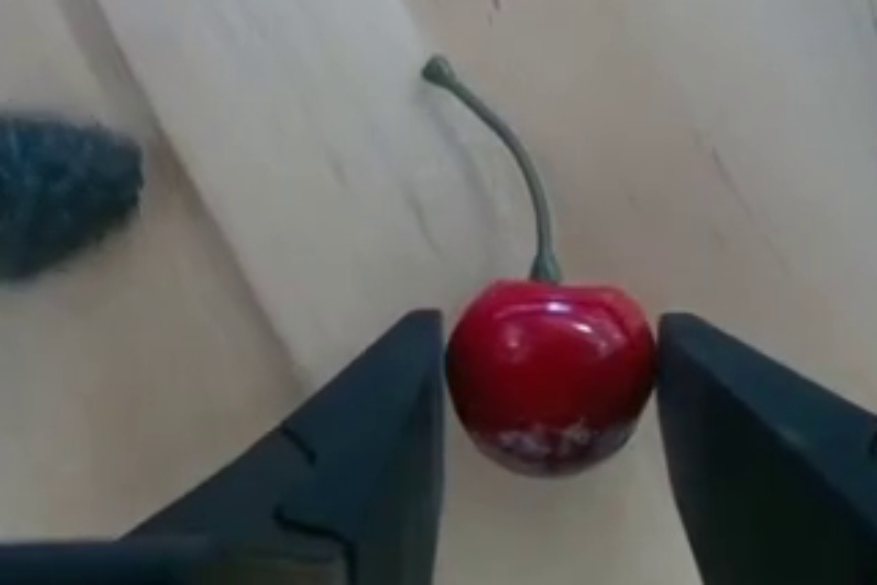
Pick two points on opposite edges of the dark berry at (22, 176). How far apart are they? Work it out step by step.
True span ≈ 2.1 cm
Opposite edges: (0, 110), (52, 267)
Apparent span = √((52 - 0)² + (267 - 110)²) = 165 px
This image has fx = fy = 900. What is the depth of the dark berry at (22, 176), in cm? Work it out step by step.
Depth = focal length × true span / apparent span = 900 × 2.1 / 165 = 11.5 cm
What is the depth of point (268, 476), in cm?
6.6
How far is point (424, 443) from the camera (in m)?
0.082
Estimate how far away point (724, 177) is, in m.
0.134
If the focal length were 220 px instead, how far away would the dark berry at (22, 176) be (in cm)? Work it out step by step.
Depth = focal length × true span / apparent span = 220 × 2.1 / 165 = 2.8 cm
